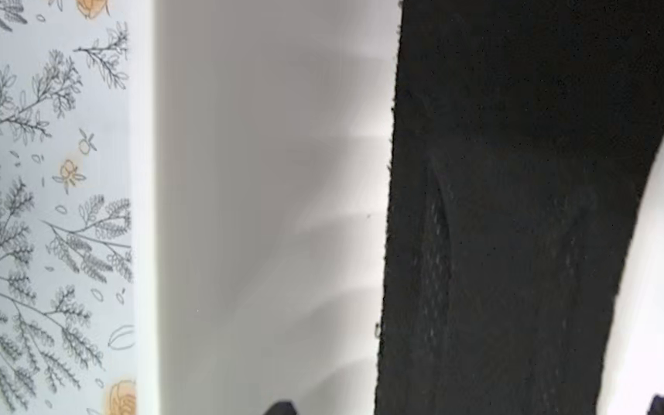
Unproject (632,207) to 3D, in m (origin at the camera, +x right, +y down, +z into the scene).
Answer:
(0.073, 0.001, 0.114)

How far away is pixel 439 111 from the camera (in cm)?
13.7

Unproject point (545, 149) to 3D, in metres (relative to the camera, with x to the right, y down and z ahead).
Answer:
(0.054, -0.013, 0.122)

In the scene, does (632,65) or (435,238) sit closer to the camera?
(632,65)

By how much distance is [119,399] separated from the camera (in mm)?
260

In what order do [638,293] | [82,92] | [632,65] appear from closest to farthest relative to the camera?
[632,65] → [638,293] → [82,92]

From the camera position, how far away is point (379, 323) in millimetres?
163

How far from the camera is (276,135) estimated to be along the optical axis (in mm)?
131

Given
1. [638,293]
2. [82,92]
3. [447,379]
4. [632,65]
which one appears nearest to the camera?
[632,65]

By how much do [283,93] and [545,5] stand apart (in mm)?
67

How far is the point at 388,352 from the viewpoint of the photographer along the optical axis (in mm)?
162

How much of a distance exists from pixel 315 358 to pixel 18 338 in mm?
190

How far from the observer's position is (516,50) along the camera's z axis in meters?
0.120

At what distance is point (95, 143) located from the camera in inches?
9.41

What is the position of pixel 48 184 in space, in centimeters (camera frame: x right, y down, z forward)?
(-11.5, -1.2, 26.1)

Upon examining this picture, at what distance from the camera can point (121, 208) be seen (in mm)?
237

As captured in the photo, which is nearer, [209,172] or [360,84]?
[209,172]

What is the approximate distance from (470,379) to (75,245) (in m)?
0.182

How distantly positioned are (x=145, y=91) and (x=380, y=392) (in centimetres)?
10.5

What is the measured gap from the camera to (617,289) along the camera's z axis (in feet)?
0.404

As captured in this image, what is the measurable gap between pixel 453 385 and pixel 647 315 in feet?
0.188

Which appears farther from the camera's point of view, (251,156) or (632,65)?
(251,156)

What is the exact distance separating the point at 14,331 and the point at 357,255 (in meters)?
0.202
